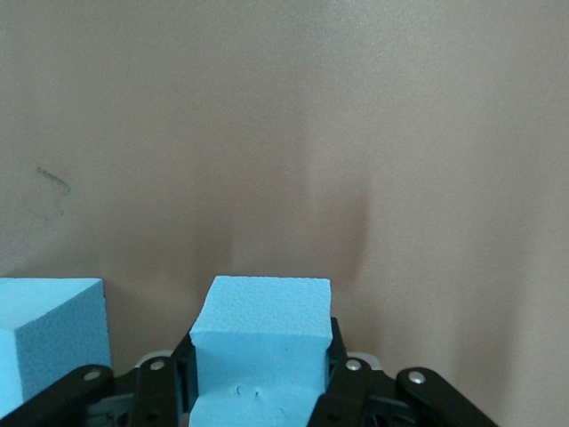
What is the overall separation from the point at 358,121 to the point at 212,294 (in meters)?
0.108

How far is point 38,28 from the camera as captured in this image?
0.556 ft

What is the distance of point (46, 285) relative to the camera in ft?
0.587

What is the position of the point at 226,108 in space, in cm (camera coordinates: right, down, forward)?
(-3.1, -5.4, 17.2)

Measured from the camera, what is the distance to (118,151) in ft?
0.581

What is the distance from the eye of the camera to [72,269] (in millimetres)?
188

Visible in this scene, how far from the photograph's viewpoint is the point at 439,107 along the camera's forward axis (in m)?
0.169

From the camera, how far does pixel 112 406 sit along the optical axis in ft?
0.339

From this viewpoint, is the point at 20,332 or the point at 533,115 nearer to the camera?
the point at 20,332

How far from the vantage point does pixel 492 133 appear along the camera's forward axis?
170mm

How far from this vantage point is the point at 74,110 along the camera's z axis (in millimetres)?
175

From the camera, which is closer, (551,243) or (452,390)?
(452,390)

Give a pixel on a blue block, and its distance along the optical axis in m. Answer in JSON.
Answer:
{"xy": [260, 342], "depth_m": 0.125}

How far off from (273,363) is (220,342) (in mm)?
21

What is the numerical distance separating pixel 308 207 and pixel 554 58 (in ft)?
0.450

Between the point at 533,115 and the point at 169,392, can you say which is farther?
the point at 533,115

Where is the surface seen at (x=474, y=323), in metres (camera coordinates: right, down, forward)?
(0.101, 0.057, 0.185)

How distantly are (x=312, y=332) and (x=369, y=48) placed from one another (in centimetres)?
13.3
